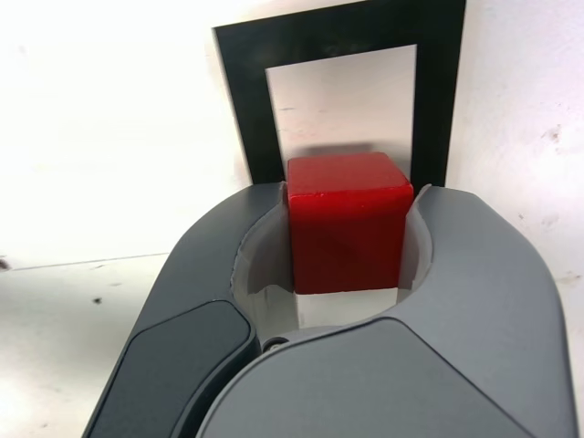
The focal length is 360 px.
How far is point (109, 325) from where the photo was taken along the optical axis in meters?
0.25

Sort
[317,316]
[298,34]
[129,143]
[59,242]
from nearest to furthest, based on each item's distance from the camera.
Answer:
[298,34]
[129,143]
[59,242]
[317,316]

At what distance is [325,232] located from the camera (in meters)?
0.11

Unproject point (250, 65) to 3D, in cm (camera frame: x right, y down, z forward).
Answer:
(-1.6, -6.4, 14.7)

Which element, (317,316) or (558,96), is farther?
(317,316)

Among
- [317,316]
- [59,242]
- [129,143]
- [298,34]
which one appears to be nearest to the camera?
[298,34]

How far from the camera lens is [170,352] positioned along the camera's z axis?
67 mm

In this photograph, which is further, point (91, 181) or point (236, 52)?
point (91, 181)

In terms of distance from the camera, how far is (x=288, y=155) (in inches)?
6.74

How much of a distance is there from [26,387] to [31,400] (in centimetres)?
2.2

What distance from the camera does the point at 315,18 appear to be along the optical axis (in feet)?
0.45

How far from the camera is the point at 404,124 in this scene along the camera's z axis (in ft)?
0.53

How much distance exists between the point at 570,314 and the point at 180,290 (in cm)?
27.3

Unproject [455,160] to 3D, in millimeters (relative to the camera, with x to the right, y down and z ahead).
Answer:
(81, -29, 172)

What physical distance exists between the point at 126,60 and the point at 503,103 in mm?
163

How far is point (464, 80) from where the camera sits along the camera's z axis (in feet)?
0.49

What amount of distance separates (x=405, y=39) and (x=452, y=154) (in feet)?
0.20

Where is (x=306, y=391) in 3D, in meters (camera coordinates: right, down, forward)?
(0.003, 0.026, 0.054)

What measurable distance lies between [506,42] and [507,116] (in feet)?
0.11

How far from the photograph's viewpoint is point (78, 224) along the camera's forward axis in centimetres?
19.7

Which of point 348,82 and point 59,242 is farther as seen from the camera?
point 59,242

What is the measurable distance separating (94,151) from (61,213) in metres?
0.05

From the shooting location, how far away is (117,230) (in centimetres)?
19.9
